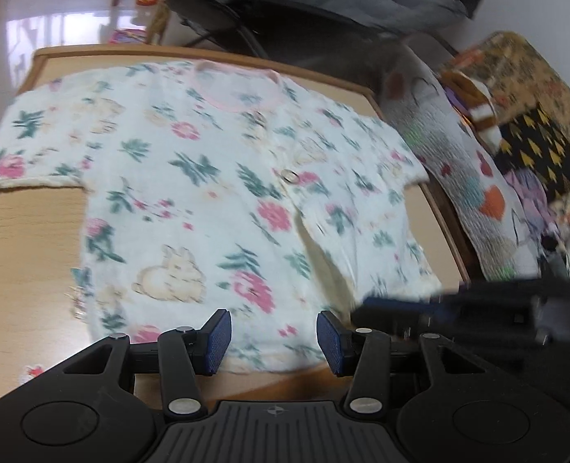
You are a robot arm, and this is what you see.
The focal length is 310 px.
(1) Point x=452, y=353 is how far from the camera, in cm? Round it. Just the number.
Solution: 8
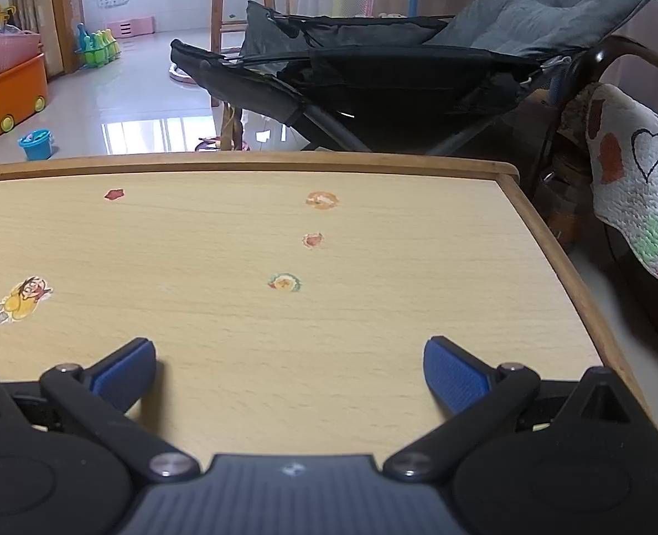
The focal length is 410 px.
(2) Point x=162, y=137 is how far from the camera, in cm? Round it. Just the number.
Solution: 139
